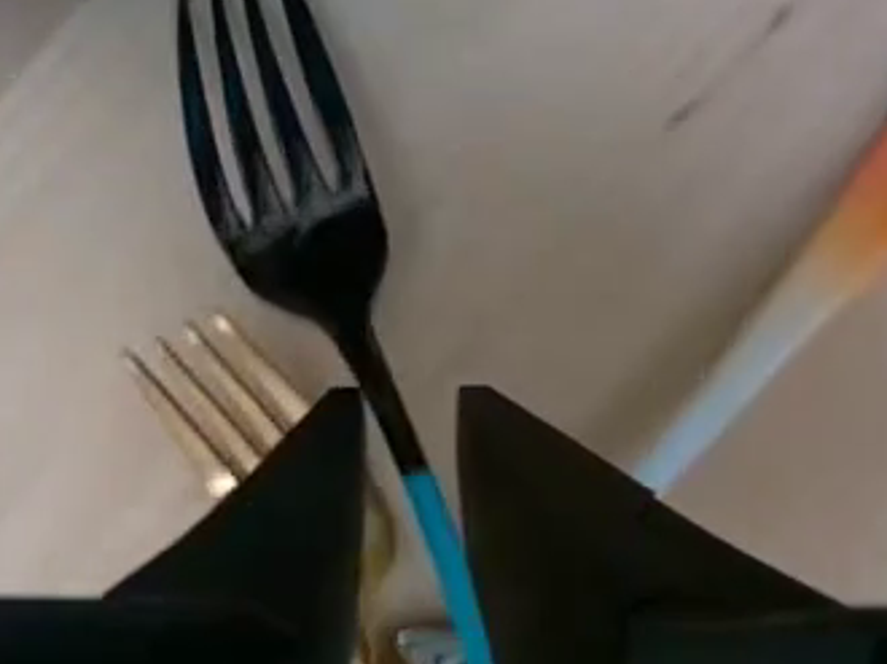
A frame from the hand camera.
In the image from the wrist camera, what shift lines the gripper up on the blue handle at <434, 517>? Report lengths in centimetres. Approximately 0.6 centimeters to the right and 2.1 centimeters down.
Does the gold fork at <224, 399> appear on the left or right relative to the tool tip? The answer is left.
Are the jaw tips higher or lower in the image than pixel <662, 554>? The jaw tips are higher in the image.
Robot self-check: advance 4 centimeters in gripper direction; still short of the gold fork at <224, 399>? no
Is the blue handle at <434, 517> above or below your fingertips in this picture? In the picture, the blue handle at <434, 517> is below the fingertips.
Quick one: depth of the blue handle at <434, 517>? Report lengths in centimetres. That's 12.6 centimeters.
